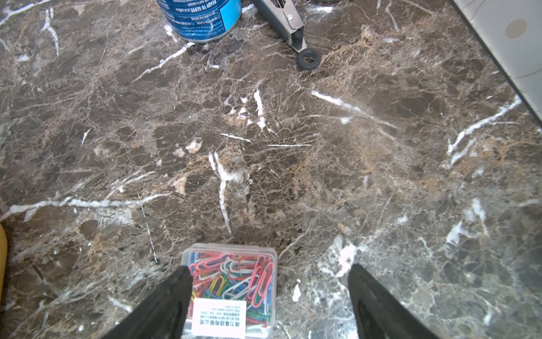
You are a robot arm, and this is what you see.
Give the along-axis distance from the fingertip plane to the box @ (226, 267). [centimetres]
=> 2.9 cm
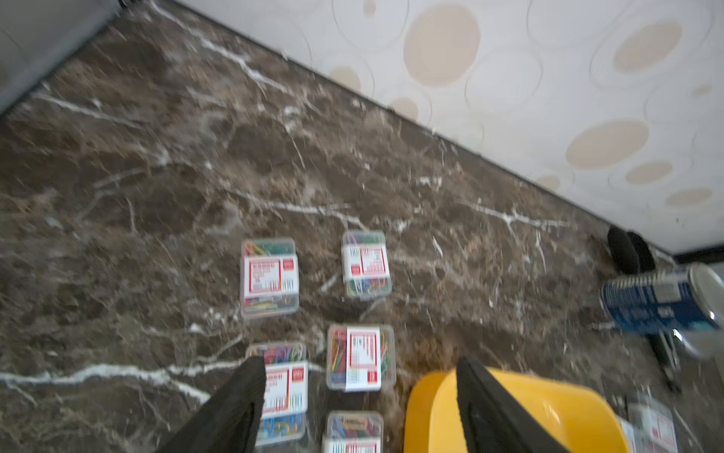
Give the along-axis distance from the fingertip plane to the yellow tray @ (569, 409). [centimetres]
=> 11.6 cm
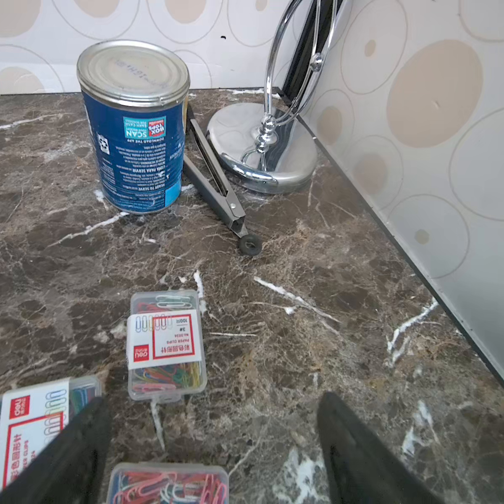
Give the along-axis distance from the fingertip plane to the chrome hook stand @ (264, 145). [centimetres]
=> 29.9 cm
